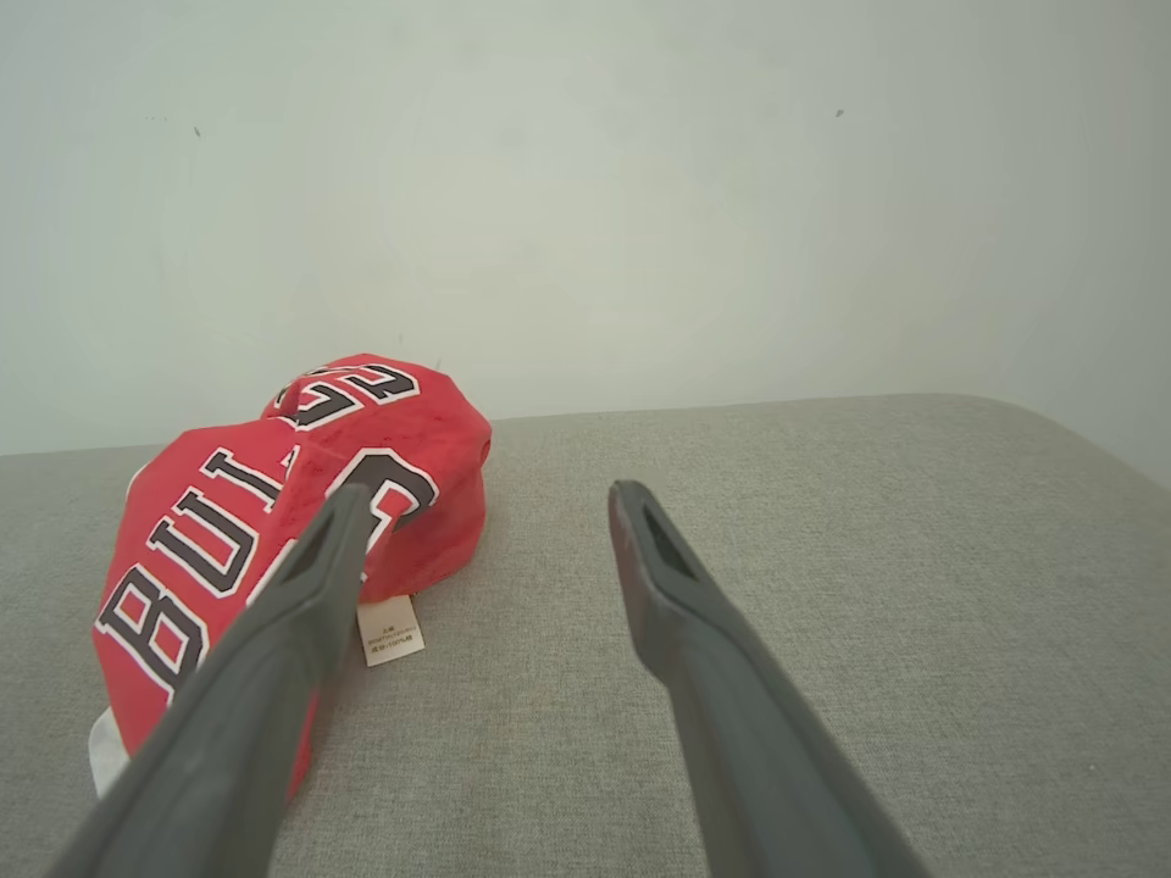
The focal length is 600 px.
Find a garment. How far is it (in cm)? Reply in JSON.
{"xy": [371, 422], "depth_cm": 23.5}
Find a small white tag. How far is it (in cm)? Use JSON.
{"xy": [388, 623], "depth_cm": 27.9}
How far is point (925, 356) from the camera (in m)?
0.580
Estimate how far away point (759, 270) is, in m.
0.556
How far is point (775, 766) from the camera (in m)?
0.061
